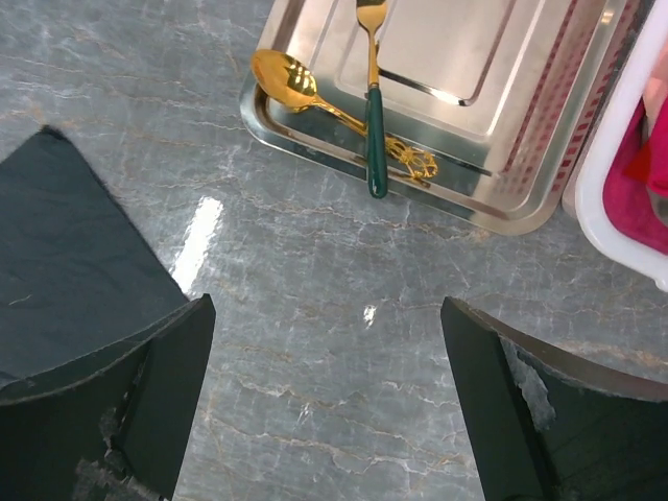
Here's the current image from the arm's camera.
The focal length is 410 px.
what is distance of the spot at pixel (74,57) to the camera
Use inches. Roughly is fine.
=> 13in
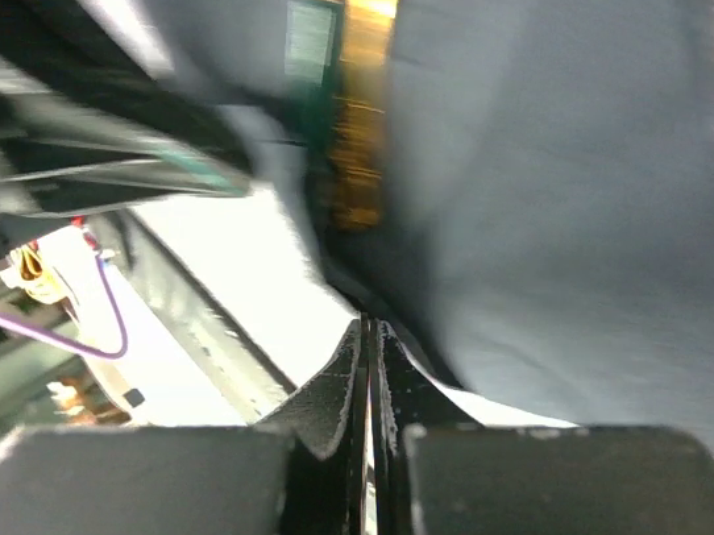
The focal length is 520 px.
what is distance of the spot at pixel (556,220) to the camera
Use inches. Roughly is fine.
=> 5in
